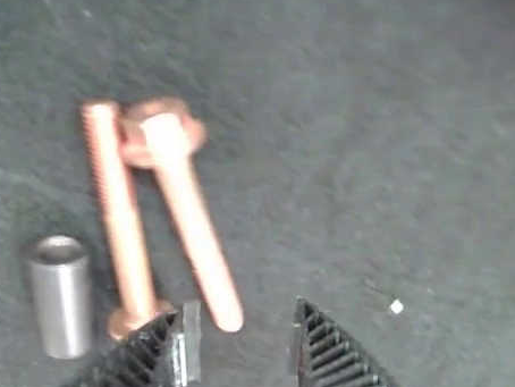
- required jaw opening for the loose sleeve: 2 centimeters
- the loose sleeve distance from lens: 15 centimeters
